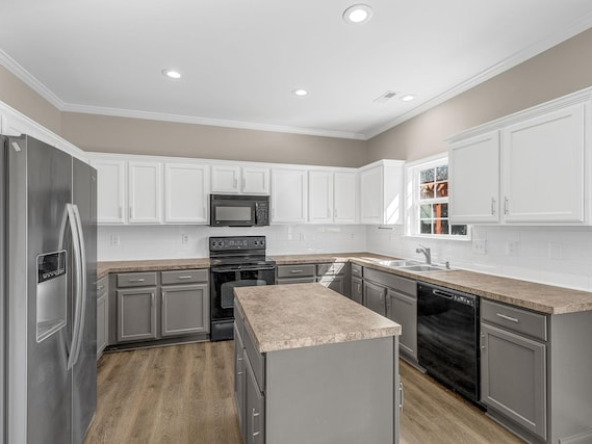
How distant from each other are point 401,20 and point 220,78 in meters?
1.72

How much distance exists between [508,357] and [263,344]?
178cm

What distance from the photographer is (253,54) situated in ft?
8.82

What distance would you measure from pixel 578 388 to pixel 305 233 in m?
3.39

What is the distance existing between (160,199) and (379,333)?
324 centimetres

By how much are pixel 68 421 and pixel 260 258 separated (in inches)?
108

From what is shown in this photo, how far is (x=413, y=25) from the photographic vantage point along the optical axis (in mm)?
2264

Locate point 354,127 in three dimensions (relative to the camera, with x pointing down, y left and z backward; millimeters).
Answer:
(-1400, -862, -4764)

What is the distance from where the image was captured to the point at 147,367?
3142 mm

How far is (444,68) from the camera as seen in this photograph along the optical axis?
2.90m

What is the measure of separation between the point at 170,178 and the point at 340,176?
2.30m

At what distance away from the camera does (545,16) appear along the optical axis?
7.17 ft

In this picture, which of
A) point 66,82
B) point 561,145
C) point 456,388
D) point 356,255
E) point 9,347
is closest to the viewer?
point 9,347

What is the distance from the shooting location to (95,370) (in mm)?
2307

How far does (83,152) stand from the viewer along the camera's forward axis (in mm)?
3574

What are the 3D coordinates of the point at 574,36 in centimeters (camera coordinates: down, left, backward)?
(-133, -200, -231)

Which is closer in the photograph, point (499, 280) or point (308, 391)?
point (308, 391)

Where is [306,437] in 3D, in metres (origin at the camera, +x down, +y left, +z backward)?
(0.91, -0.04, -1.36)

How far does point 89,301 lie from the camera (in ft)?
6.79

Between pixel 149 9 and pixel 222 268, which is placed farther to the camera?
pixel 222 268

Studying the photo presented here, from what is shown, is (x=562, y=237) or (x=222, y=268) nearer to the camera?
(x=562, y=237)

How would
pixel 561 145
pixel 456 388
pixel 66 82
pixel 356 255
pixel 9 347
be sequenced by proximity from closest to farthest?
pixel 9 347
pixel 561 145
pixel 456 388
pixel 66 82
pixel 356 255

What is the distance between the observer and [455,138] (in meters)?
2.91
